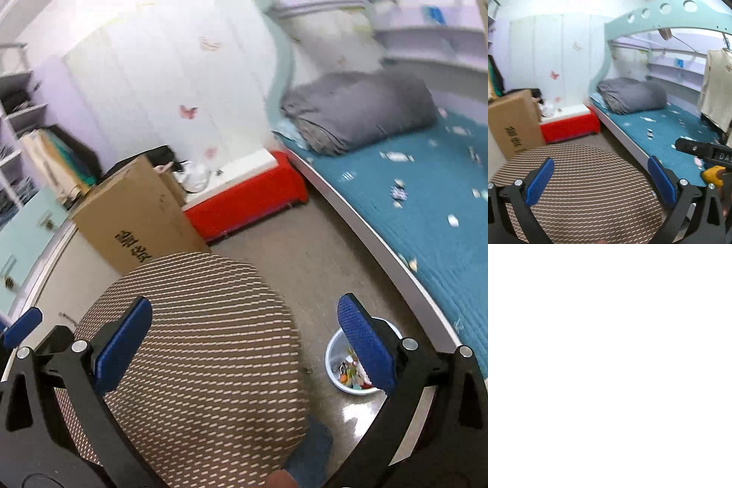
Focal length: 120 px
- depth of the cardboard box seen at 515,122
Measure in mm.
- 739 mm
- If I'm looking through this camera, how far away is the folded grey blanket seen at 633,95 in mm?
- 1312 mm
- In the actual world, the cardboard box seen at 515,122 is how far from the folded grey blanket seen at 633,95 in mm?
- 1259 mm
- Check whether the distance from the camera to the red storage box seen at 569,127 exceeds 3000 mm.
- no
